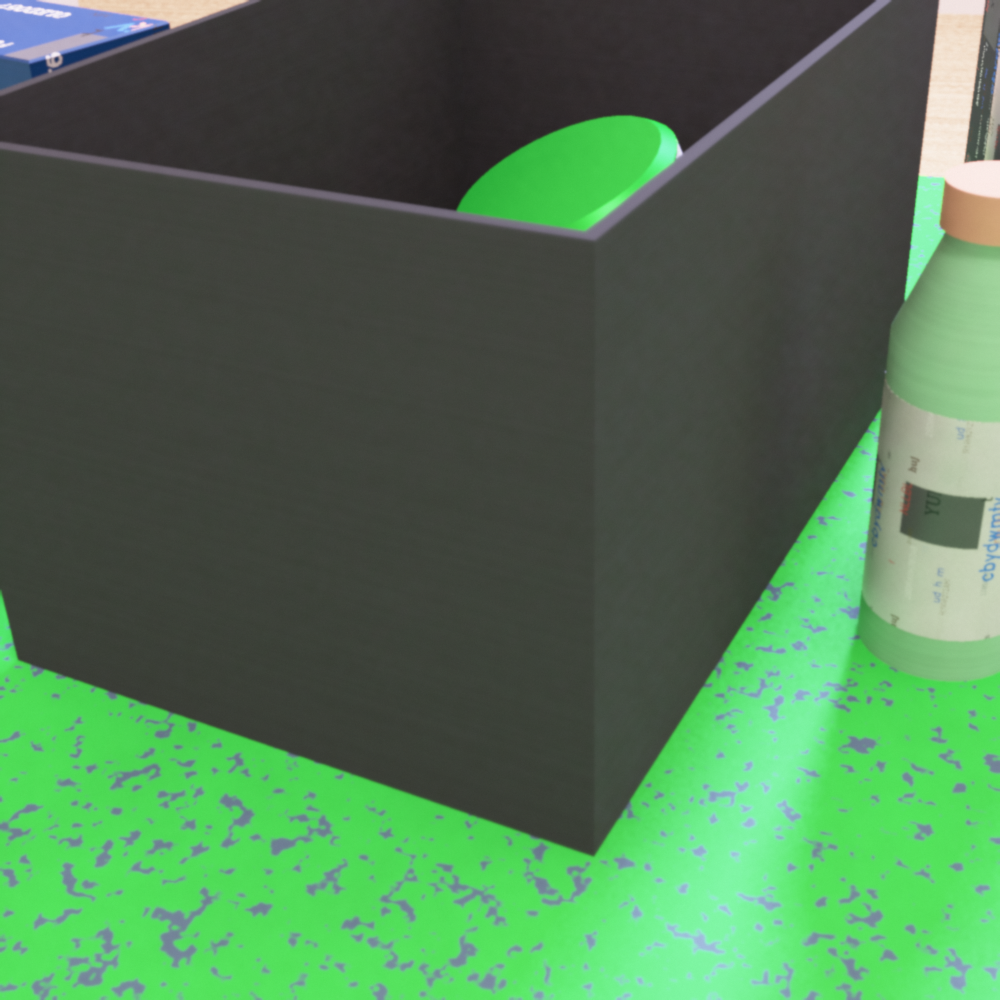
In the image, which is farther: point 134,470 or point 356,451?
point 134,470

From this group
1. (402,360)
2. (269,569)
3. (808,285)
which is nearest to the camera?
(402,360)

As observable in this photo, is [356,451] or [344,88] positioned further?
[344,88]

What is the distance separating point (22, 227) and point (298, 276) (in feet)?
0.277

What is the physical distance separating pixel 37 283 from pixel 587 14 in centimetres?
29.7

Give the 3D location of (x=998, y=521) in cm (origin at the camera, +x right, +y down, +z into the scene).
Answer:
(14.0, 0.6, 41.8)

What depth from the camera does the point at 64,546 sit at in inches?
16.98

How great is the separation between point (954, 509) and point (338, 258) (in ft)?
0.630

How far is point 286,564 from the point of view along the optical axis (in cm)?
39.0

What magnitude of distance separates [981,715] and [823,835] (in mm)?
73

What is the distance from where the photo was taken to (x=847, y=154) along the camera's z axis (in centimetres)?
46.6

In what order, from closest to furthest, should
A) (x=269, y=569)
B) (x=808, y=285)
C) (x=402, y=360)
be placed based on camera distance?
(x=402, y=360) < (x=269, y=569) < (x=808, y=285)

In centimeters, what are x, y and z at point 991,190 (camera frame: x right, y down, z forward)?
(12.7, -8.0, 38.5)

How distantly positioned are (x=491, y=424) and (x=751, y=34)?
11.78 inches

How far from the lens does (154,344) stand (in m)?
0.375

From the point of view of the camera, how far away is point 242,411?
0.371 m

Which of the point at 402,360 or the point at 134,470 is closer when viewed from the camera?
the point at 402,360

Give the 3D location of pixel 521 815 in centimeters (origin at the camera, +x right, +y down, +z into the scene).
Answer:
(0.6, 8.4, 39.4)

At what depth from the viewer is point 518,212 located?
50.4 centimetres

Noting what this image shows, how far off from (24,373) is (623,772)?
0.637 ft

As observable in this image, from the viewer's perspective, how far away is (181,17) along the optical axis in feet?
16.769

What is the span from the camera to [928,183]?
827mm

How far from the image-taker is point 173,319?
36.7 centimetres
